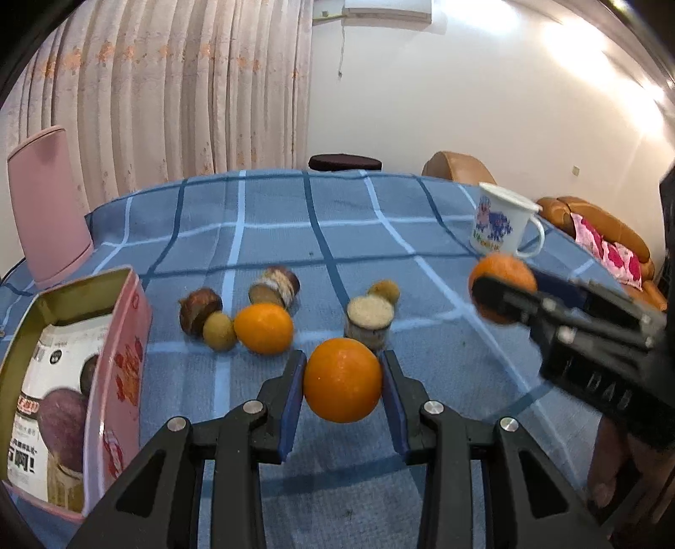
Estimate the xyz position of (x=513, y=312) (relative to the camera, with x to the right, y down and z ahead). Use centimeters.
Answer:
(8.4, 1.1, 10.6)

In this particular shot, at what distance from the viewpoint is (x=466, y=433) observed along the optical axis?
6.3 cm

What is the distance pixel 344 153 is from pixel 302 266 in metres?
2.342

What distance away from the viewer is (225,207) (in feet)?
1.153

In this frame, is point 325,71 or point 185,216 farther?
point 325,71

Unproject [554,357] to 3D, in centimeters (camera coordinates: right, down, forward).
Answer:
(7.4, 2.3, 6.5)

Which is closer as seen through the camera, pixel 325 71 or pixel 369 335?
pixel 369 335

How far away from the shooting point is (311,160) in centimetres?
193.0

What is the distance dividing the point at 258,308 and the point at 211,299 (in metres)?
0.039

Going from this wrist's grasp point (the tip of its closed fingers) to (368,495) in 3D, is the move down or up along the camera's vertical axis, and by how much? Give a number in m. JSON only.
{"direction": "down", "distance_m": 0.070}

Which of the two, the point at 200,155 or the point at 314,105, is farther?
the point at 314,105

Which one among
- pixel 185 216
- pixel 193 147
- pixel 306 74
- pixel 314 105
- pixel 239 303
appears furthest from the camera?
pixel 314 105

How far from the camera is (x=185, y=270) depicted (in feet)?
0.815

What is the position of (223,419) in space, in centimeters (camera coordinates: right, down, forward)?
(-3.7, 4.0, 6.9)

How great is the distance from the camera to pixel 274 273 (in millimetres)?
198

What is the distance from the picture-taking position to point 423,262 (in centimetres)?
29.1

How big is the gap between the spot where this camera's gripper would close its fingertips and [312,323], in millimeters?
77

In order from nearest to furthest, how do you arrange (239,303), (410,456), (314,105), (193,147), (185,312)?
1. (410,456)
2. (185,312)
3. (239,303)
4. (193,147)
5. (314,105)

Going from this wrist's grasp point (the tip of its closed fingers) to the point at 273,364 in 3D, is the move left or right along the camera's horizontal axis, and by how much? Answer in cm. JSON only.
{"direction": "left", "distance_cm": 4.5}

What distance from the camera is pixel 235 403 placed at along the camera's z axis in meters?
0.139

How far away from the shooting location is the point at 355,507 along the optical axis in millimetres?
96

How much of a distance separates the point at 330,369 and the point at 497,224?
0.320 meters

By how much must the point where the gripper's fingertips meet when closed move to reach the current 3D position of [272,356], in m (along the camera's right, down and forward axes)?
(-0.047, 0.011, 0.043)

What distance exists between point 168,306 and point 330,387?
0.615 feet

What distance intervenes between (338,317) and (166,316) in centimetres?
15.5

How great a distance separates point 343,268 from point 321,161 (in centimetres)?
188.8

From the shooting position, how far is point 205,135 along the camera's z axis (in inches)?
41.69
